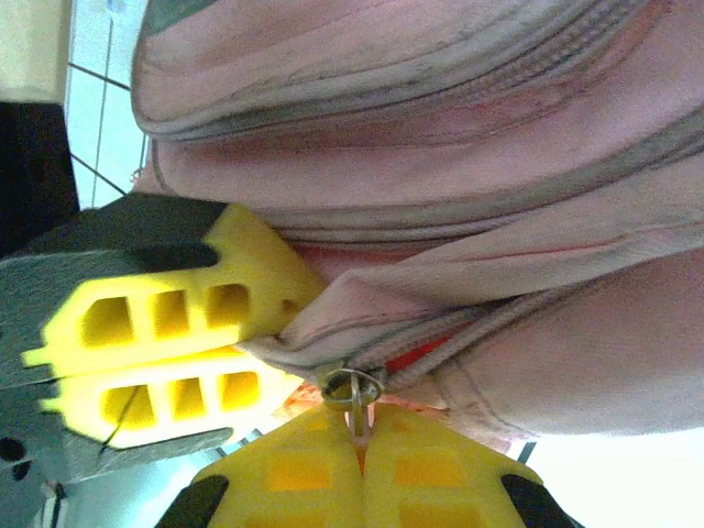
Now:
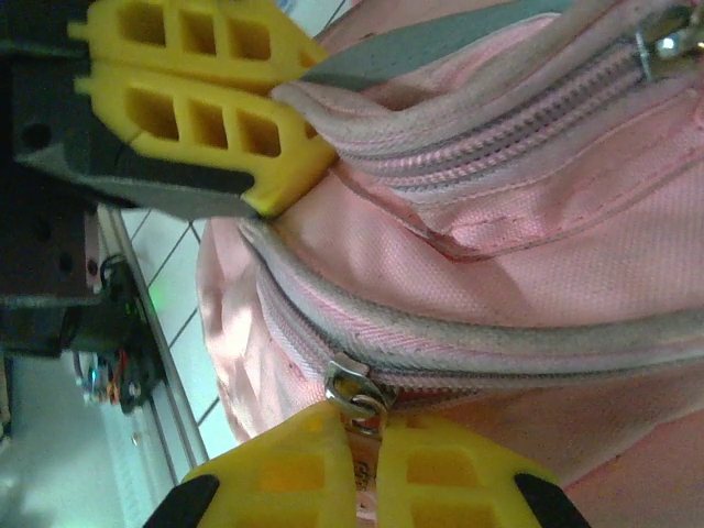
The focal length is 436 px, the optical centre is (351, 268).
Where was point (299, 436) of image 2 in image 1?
on the gripper
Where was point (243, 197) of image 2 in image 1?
moved
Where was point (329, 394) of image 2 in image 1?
moved
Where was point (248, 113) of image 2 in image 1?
moved
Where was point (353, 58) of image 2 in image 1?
moved
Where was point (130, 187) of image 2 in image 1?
moved
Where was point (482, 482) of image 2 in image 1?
on the gripper
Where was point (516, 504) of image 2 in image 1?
on the gripper
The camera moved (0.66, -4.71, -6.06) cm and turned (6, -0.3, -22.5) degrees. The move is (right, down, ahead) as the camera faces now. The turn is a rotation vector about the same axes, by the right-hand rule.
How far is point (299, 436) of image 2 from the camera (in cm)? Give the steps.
Match in image 1: it moves with the camera, so can't triangulate
Estimated depth: about 7.5 cm
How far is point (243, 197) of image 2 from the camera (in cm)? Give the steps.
Match in image 1: it moved, so can't triangulate
Estimated depth: about 10.5 cm
